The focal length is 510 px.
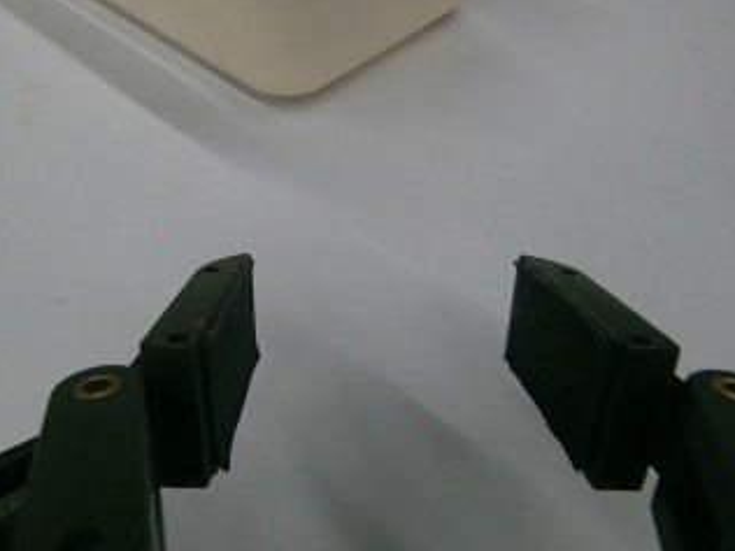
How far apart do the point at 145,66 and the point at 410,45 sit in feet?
0.37

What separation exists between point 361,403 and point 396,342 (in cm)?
1.9

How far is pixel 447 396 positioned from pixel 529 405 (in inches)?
0.80

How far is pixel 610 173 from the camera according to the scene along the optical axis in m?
0.18

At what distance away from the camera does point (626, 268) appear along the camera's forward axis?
0.514ft

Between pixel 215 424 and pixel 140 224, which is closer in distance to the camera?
pixel 215 424

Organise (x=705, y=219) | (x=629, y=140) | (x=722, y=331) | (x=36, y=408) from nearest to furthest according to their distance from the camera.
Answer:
(x=36, y=408), (x=722, y=331), (x=705, y=219), (x=629, y=140)

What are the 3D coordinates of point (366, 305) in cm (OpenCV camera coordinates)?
(-0.1, 0.8, 14.2)

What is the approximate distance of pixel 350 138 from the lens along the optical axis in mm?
183

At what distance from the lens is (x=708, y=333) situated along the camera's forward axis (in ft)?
0.47

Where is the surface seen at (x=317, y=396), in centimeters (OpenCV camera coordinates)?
(-1.3, 3.0, 12.6)

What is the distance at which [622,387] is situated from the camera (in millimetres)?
72

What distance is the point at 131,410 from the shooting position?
0.06 metres

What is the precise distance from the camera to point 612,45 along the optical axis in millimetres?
234

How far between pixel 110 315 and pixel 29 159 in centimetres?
7.5

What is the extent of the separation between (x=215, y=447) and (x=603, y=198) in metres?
0.15

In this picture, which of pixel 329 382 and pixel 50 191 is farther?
pixel 50 191

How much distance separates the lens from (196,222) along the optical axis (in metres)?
0.16

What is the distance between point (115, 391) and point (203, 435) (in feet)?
0.04

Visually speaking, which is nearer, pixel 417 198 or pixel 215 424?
pixel 215 424

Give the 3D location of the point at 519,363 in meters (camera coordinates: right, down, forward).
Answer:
(0.029, 0.017, 0.099)

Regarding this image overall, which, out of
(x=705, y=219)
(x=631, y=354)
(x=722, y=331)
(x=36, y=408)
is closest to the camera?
(x=631, y=354)

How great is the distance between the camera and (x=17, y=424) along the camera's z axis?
116mm
